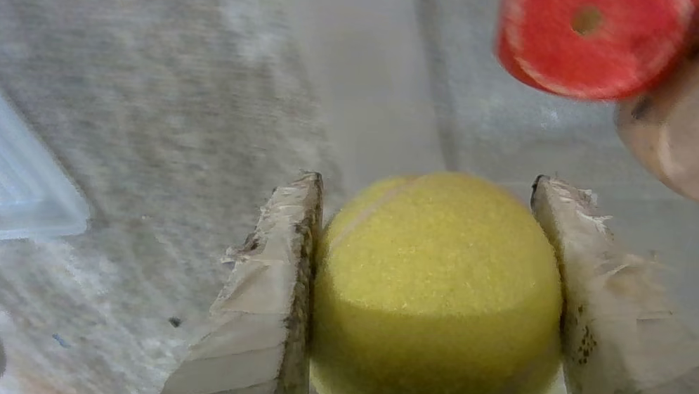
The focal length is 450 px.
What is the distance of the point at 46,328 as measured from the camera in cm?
59.1

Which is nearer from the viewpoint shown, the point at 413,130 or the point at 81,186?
the point at 413,130

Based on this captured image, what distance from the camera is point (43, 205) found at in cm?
41.4

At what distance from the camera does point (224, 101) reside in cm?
26.3

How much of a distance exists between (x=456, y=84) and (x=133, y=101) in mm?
205

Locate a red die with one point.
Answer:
(593, 24)

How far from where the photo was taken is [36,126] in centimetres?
35.2

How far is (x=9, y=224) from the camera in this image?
0.462m

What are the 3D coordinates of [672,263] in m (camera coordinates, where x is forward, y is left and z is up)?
(0.199, -0.155, -0.032)

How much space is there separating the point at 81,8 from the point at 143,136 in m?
0.078

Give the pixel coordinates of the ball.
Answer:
(435,298)

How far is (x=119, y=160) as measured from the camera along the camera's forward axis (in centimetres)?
33.4

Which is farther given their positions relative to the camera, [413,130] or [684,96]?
[413,130]

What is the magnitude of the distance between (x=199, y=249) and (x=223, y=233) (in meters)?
0.036

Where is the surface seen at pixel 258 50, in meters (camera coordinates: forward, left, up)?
(0.235, 0.045, 0.074)

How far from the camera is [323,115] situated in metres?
0.239

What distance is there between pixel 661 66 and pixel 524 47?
0.039 metres

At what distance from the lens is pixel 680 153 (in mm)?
130

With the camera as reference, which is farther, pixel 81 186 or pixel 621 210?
pixel 81 186

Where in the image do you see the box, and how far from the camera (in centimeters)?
(390, 87), 21.4 centimeters
